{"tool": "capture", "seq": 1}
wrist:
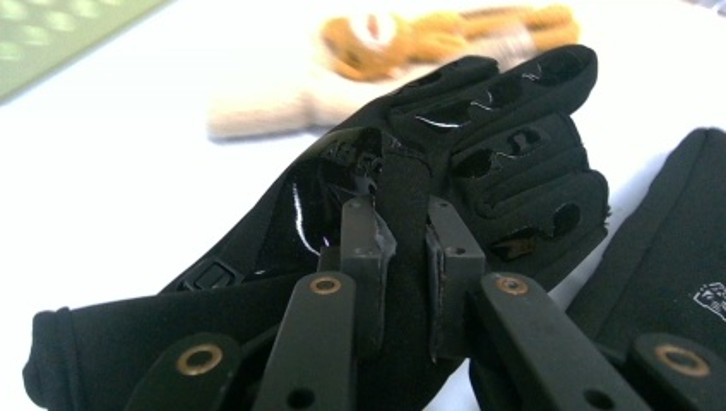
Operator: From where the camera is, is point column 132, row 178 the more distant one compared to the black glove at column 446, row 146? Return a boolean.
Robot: True
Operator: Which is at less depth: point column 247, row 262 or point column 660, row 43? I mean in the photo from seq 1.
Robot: Point column 247, row 262, I think.
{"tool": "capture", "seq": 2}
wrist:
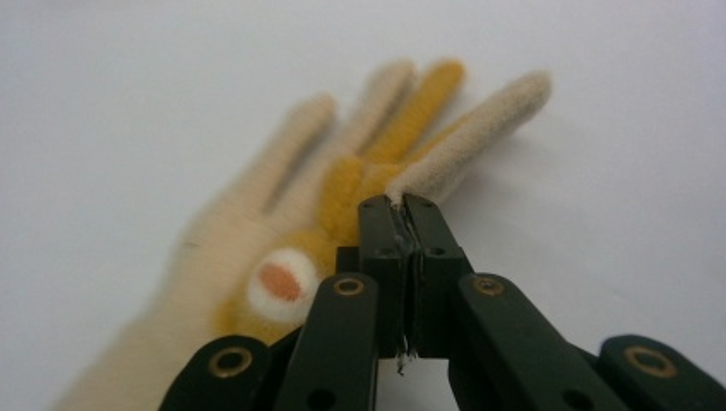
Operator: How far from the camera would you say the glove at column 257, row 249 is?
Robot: Close to 126 mm.
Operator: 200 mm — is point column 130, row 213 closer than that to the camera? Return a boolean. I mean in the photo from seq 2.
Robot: True
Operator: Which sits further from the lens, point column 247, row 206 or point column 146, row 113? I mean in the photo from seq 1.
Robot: That would be point column 146, row 113.
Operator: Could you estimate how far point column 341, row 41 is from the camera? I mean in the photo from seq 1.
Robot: It's 189 mm away.
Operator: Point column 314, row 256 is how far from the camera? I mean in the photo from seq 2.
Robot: It's about 116 mm away.
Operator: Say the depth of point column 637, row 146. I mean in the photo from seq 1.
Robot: I'd say 179 mm.
